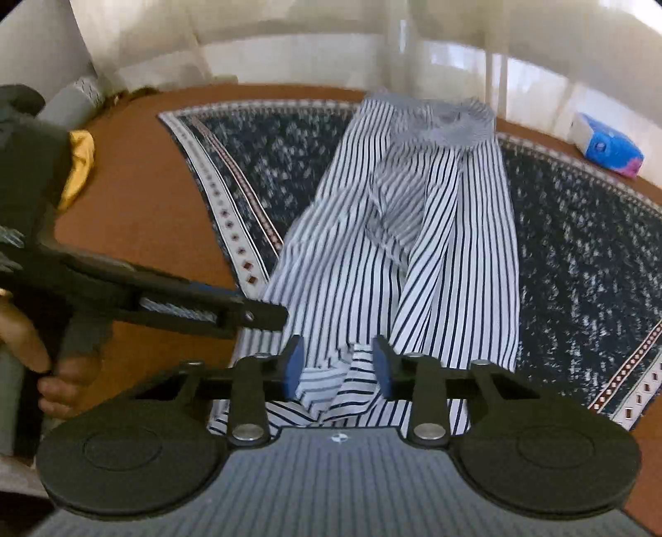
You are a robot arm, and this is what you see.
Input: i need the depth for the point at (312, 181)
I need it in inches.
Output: 13.4 inches
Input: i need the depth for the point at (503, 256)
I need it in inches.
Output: 10.0 inches
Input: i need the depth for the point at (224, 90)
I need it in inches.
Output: 23.2 inches
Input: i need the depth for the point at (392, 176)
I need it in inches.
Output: 12.6 inches
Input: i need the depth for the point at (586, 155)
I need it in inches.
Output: 14.6 inches
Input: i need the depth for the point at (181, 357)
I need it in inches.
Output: 8.6 inches
